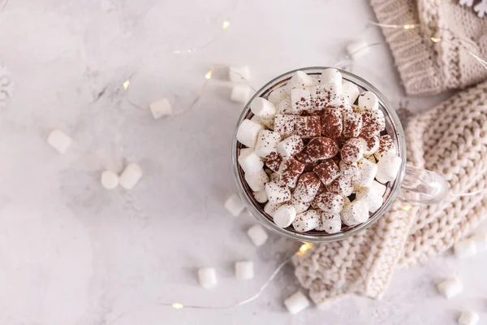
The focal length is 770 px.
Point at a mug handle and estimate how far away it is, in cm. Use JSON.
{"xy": [424, 186], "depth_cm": 46.2}
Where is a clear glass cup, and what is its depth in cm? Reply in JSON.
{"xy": [402, 184], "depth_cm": 45.6}
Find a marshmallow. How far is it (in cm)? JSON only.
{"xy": [332, 123], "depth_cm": 40.4}
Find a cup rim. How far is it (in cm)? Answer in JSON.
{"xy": [356, 227], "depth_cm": 43.5}
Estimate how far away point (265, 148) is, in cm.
40.6
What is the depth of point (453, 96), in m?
0.503
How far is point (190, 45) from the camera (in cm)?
50.9
